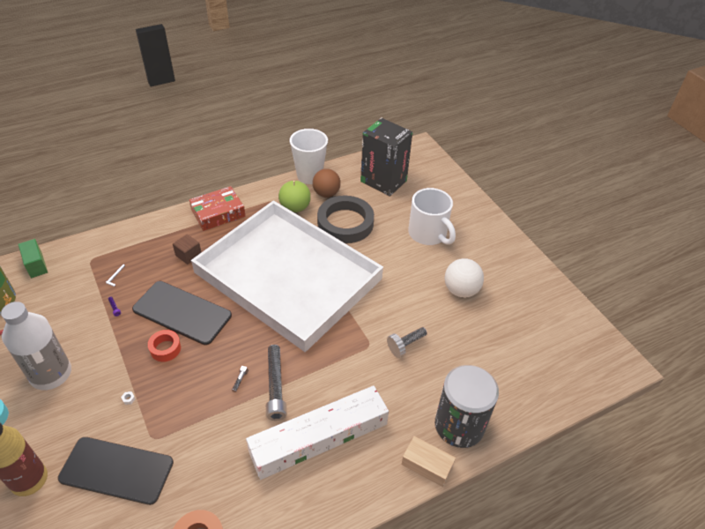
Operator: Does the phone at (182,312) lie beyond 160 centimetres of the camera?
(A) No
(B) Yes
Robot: A
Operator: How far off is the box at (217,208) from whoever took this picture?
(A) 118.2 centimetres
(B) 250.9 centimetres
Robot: A
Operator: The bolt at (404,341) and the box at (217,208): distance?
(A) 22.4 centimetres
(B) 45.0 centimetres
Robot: B
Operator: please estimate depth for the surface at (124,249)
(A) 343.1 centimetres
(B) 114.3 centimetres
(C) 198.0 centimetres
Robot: B
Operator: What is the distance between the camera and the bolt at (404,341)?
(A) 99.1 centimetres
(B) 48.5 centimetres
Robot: A
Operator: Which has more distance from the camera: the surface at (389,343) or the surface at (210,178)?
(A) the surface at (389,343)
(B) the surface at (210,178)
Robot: B
